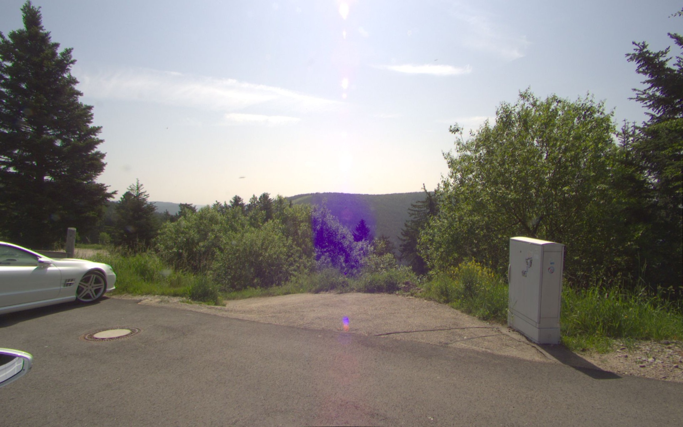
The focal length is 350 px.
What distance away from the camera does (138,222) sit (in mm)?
27830

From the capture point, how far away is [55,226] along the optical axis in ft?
57.0

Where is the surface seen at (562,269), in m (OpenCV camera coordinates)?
(2.90, 0.63, 4.60)

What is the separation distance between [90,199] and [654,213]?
74.3ft

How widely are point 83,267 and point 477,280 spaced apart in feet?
25.4

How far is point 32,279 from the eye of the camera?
230 inches

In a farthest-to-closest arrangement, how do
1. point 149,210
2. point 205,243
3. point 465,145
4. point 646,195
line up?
point 149,210 > point 205,243 > point 465,145 > point 646,195

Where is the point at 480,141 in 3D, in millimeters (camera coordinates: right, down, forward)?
(4010, -2191, 10111)

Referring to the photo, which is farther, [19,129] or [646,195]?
[19,129]

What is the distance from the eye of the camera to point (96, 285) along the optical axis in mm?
7260

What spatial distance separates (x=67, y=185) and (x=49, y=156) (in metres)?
1.64

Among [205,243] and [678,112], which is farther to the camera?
[205,243]

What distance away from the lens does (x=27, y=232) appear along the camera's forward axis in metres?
15.6

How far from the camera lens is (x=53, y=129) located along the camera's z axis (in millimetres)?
17113

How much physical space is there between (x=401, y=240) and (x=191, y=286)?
5085 centimetres

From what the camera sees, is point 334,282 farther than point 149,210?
No

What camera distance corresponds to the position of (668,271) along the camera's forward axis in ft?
32.6

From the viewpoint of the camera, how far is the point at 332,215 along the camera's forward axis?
19.7 m

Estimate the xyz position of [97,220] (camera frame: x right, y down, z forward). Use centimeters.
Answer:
(-1276, 3, 1823)

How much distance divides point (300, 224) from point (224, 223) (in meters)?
7.32

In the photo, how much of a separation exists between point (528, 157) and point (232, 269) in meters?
13.4

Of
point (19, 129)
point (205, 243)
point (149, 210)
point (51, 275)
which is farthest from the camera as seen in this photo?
point (149, 210)

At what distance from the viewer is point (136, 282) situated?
28.0 ft
